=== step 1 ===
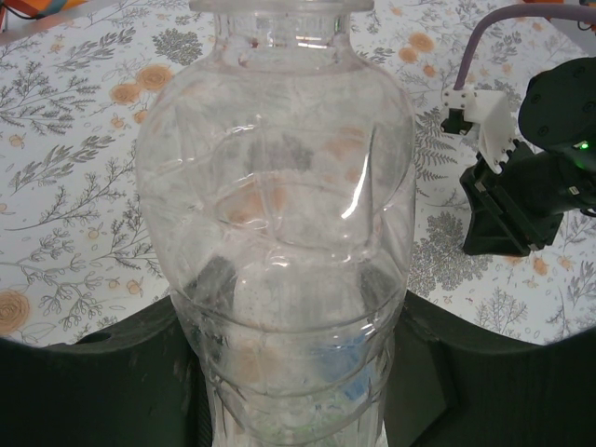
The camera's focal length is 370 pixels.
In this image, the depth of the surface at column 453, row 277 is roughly 41.1 centimeters.
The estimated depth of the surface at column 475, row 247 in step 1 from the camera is 39.2 centimeters.
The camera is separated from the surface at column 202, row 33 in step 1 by 47.5 centimeters.
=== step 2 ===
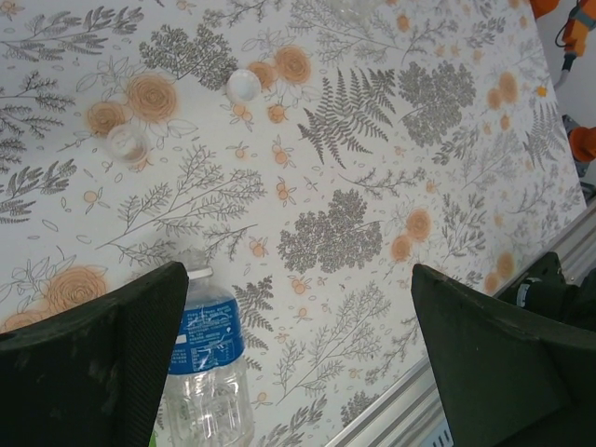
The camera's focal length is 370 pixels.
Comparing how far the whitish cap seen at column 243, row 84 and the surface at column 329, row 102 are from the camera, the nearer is the whitish cap seen at column 243, row 84.
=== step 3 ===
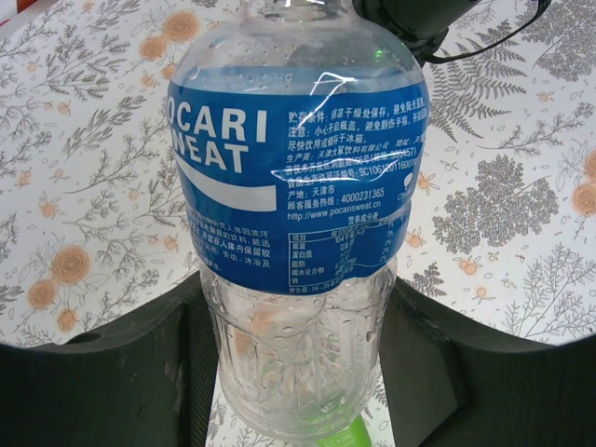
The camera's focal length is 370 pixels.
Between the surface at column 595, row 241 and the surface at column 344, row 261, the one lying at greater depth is the surface at column 595, row 241.
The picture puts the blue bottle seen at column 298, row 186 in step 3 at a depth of 7.0 centimeters.
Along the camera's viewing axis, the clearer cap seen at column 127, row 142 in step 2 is 30.1 centimeters out.
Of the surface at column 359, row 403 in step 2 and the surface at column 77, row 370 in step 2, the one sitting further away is the surface at column 359, row 403 in step 2.
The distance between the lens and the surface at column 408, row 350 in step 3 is 9.2 centimeters.
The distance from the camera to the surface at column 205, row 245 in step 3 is 8.7 centimeters.
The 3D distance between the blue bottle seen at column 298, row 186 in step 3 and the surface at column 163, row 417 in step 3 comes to 6.1 centimeters.
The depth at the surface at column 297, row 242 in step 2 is 37.1 centimeters.
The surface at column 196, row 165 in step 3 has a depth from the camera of 7.4 centimeters.
